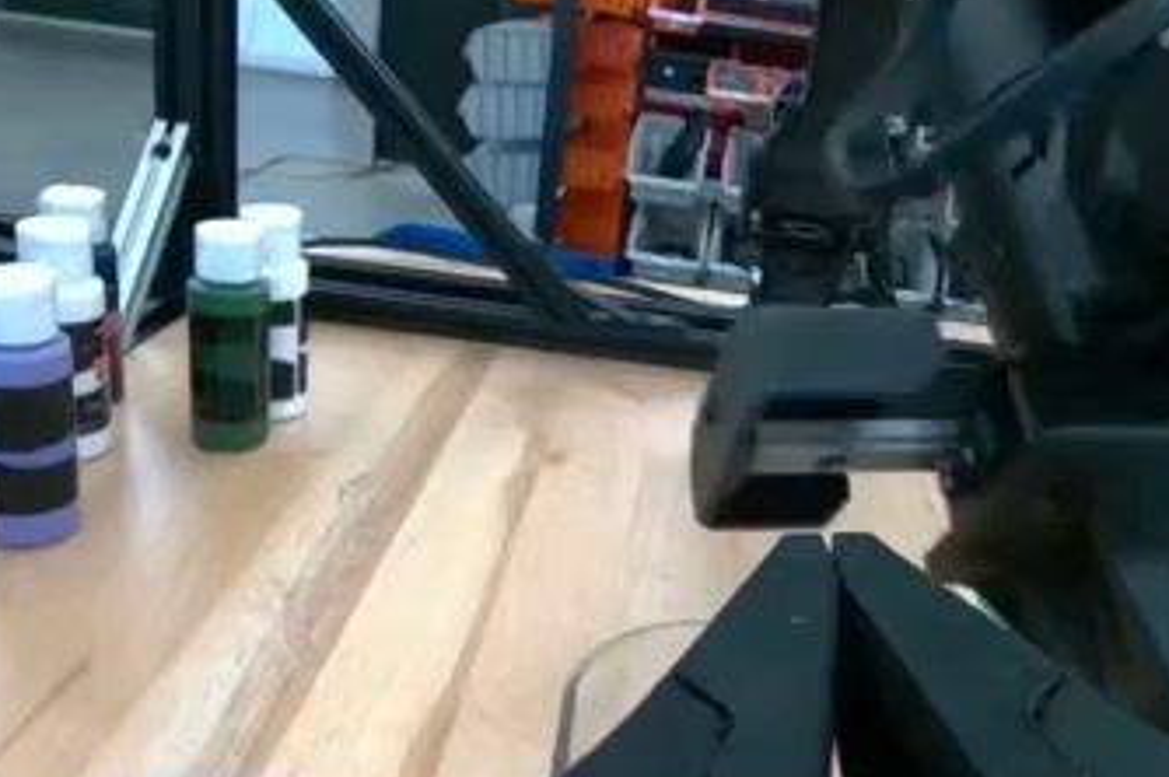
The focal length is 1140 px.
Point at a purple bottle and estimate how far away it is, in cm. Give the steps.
Pixel: (22, 404)
Edge pixels: (11, 264), (31, 547)
Apparent size = sqrt((31 - 11)^2 + (547 - 264)^2) = 284 px
Actual size ≈ 10.2 cm
Depth = focal length * actual size / apparent size = 1140 * 10.2 / 284 = 40.9 cm
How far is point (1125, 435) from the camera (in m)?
0.182
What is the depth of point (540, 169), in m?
2.573
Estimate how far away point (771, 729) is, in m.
0.067
